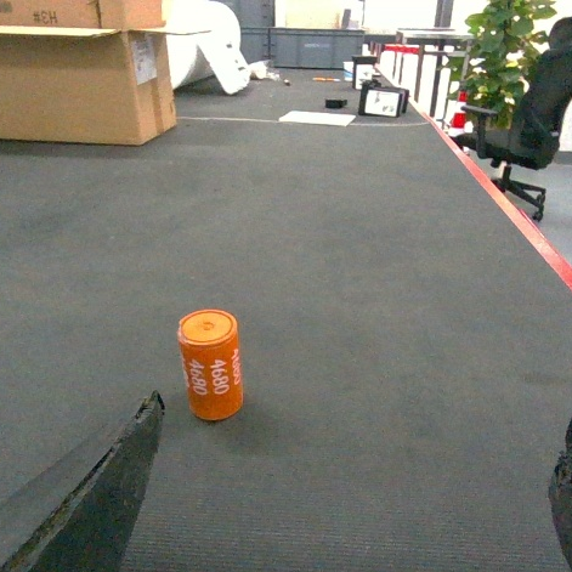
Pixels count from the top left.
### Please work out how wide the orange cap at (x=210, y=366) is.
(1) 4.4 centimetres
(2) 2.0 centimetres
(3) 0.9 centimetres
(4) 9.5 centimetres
(1) 4.4 centimetres

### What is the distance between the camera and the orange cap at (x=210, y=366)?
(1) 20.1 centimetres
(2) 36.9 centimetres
(2) 36.9 centimetres

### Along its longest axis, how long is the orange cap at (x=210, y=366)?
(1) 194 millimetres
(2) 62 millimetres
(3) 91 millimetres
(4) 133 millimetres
(3) 91 millimetres

